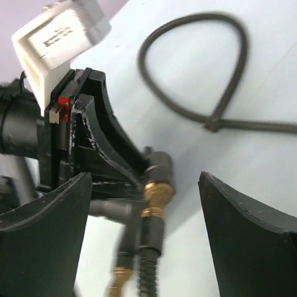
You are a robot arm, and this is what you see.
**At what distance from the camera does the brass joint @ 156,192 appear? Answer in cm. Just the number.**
20.4

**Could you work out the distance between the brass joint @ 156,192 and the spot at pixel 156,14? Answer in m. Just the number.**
0.462

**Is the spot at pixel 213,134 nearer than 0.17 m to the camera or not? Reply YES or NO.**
NO

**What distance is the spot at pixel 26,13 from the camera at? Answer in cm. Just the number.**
55.0

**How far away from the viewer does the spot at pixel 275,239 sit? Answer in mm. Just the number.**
61

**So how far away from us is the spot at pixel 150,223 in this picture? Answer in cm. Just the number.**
18.5

